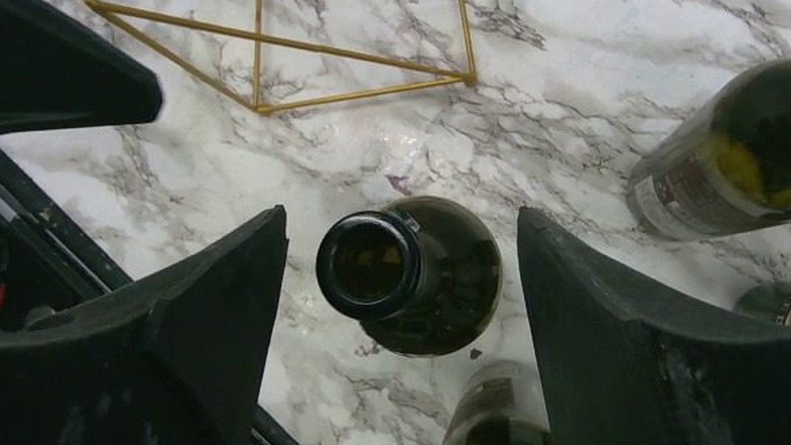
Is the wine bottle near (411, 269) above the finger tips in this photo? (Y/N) N
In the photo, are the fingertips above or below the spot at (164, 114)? below
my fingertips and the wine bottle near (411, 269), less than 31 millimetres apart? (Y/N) Y
